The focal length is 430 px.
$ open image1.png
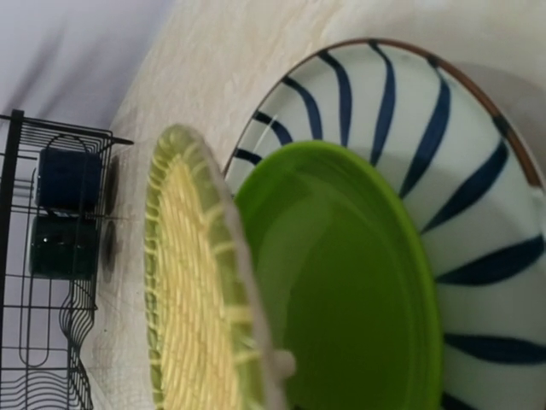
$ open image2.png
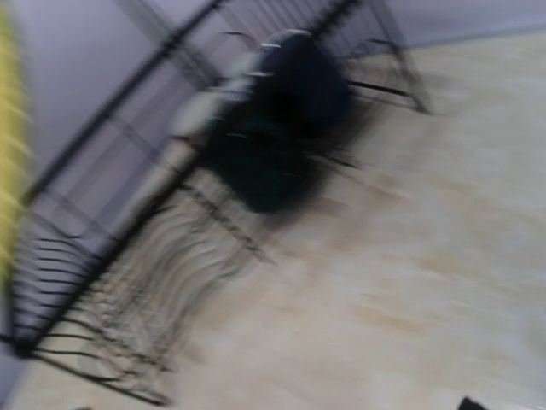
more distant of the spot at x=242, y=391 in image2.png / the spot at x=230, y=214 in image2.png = spot at x=230, y=214 in image2.png
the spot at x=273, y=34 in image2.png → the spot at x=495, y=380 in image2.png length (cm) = 55.3
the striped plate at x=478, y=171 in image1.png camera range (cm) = 11.6
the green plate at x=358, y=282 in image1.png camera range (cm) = 15.7
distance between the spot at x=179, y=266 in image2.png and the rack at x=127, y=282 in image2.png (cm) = 9.8
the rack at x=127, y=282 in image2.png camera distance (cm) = 55.5
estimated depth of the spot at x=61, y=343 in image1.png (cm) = 84.5
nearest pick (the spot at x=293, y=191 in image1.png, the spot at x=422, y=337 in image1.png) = spot at x=422, y=337 in image1.png
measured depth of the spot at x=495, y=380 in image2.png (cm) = 23.8
